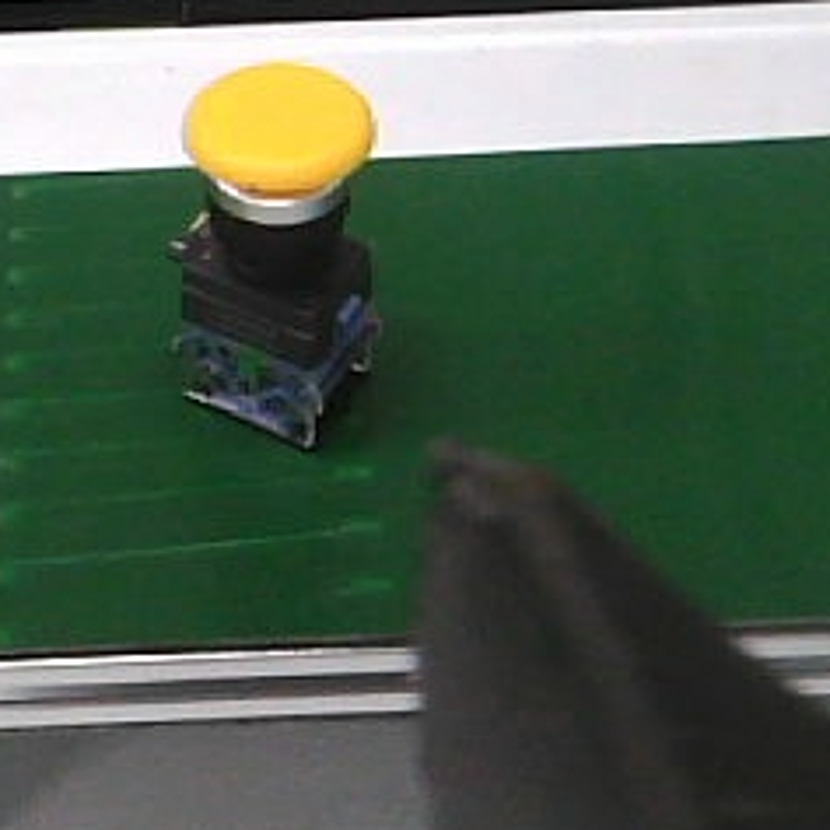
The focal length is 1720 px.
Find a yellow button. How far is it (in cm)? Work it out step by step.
Position in the image: (278, 131)
Edge pixels: (187, 131), (372, 131)
Apparent size = 372 - 187 = 185 px
Physical size ≈ 3.6 cm
Depth = focal length · physical size / apparent size = 1720 · 3.6 / 185 = 33.5 cm
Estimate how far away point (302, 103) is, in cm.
34.1
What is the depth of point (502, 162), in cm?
44.5
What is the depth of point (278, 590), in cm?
34.2
